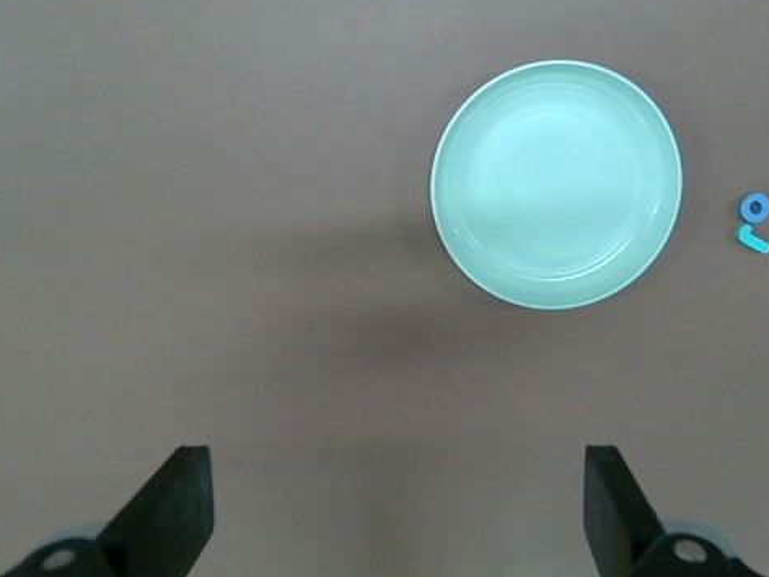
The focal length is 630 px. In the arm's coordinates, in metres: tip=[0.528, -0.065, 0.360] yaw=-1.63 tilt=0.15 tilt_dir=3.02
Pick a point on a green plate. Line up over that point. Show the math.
Green plate: pixel (556, 171)
Spot straight below the gripper: (430, 200)
Error right in the picture ≈ 0.102 m
Error up in the picture ≈ 0.016 m
Picture right, in the arm's axes = (cos(yaw), sin(yaw)) = (cos(-1.63), sin(-1.63)) = (-0.059, -0.998)
Picture up, in the arm's axes = (-sin(yaw), cos(yaw)) = (0.998, -0.059)
Move = error right · picture right + error up · picture up = 0.102 · (-0.059, -0.998) + 0.016 · (0.998, -0.059) = (0.010, -0.103) m
Target = tip + move = (0.528, -0.065) + (0.010, -0.103) = (0.538, -0.168) m
Length of the move = √(0.010² + (-0.103)²) = 0.103 m
Lined up before moving (within 0.02 m)? 0.103 ≥ 0.02, so no
